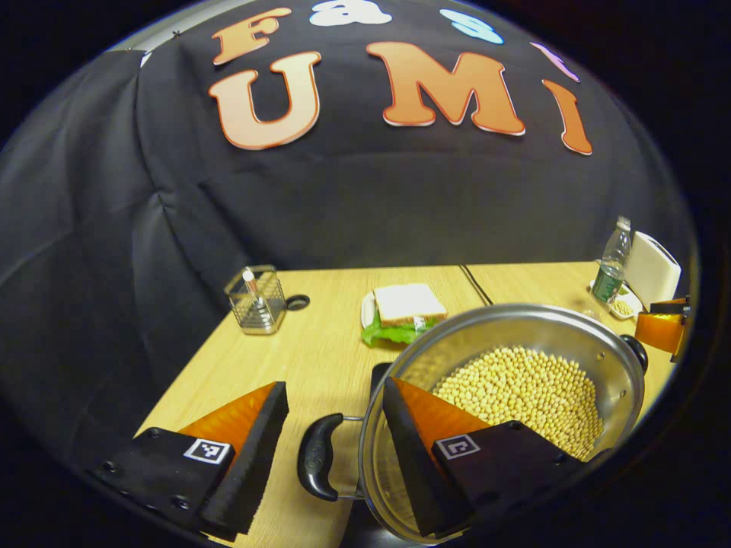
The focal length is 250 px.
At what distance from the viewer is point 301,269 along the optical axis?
0.692 m

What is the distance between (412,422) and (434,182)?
508 mm

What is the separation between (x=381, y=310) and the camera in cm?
38.6

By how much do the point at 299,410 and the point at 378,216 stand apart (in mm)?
473

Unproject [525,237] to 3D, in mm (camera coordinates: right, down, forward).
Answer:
(434, -107, 533)

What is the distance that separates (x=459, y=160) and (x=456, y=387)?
18.76 inches

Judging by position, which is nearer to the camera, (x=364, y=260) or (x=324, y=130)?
(x=324, y=130)

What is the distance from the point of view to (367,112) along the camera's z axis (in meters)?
0.389

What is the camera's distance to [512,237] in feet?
1.772

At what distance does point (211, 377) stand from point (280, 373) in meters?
0.112

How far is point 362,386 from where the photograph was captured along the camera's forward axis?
0.946 feet

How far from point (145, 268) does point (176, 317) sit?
185 millimetres

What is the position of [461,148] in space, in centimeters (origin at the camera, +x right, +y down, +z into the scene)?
(21.7, -29.8, 41.7)

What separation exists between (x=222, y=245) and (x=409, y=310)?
0.564 metres

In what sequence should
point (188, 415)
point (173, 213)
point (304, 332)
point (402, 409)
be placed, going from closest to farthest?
point (402, 409), point (188, 415), point (304, 332), point (173, 213)

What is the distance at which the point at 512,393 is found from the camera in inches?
6.81

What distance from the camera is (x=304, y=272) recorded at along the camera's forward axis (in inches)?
23.02

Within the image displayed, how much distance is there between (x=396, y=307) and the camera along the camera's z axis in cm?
39.5

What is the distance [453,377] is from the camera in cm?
21.0

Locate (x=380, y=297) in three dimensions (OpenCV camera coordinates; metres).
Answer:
(0.027, 0.048, 0.423)

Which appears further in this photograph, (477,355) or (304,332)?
(304,332)

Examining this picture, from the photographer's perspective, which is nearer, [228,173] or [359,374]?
[359,374]

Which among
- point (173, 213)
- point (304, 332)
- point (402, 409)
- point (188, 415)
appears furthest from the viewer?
point (173, 213)
